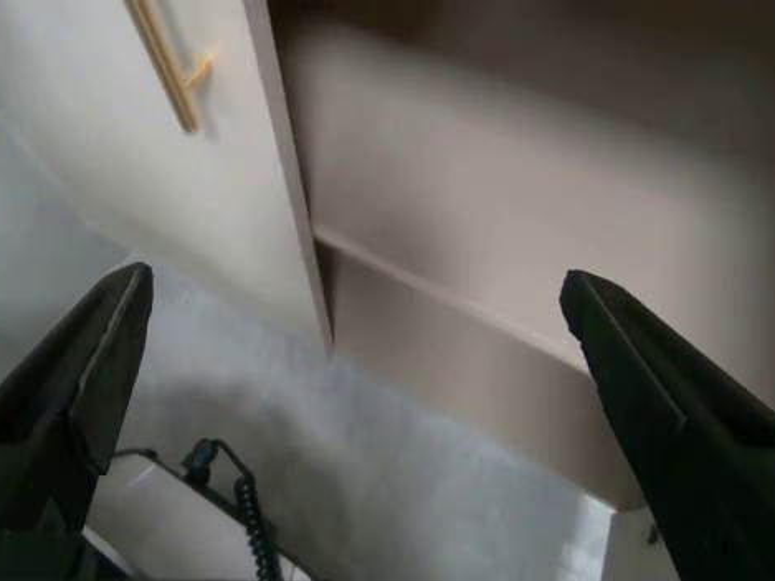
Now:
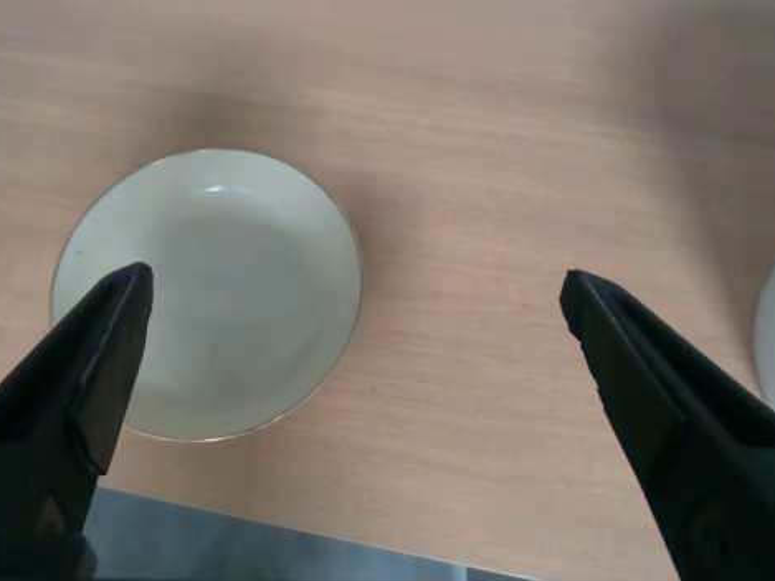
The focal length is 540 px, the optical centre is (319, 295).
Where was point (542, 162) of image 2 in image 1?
out of view
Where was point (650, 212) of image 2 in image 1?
out of view
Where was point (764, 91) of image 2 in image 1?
out of view
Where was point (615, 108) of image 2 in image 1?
out of view
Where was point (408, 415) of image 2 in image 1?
out of view
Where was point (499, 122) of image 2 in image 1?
out of view
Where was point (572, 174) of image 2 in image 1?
out of view
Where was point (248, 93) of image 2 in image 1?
out of view
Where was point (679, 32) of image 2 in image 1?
out of view
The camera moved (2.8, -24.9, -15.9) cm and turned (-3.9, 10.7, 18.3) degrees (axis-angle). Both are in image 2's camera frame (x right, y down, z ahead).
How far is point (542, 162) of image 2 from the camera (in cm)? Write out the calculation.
Match in image 1: out of view, so can't triangulate
Depth by eye ≈ 31.3 cm
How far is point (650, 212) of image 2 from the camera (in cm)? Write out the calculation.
Match in image 1: out of view, so can't triangulate
Depth by eye ≈ 30.3 cm
